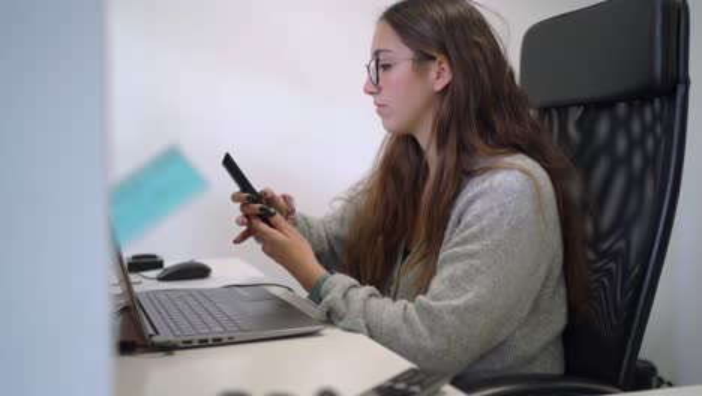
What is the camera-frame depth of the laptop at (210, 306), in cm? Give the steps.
Edges: (114, 260), (322, 328)
Actual size parallel to the image plane ≈ 29.0 cm
Size in pixels = √((322 − 114)² + (328 − 260)²) = 219 px
Focal length ≈ 650 px
Distance = focal length × actual size / size in pixels = 650 × 29.0 / 219 = 86.1 cm
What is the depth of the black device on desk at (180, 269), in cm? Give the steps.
Edges: (157, 274), (211, 270)
Actual size parallel to the image plane ≈ 10.8 cm
Size in pixels = √((211 − 157)² + (274 − 270)²) = 54 px
Distance = focal length × actual size / size in pixels = 650 × 10.8 / 54 = 130.0 cm
